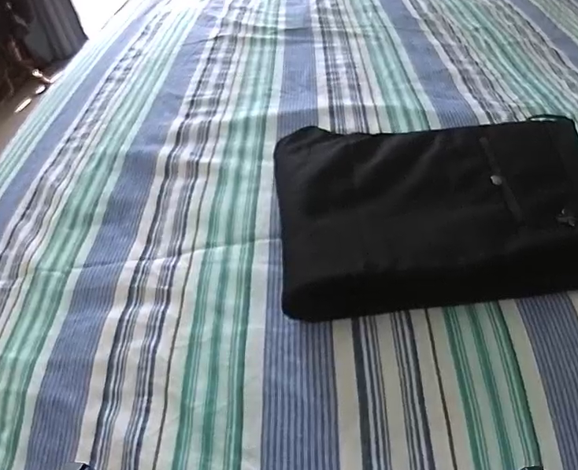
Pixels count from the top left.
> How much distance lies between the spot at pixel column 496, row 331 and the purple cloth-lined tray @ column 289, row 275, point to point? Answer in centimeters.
purple cloth-lined tray not visible
> Could you estimate how far the spot at pixel column 189, row 463 is from the camera? Answer in centimeters.
30.1
> So is the spot at pixel column 378, row 347 further from the camera than 90 cm, would you say?
no
> Find a striped bed and give the pixel.
column 230, row 408
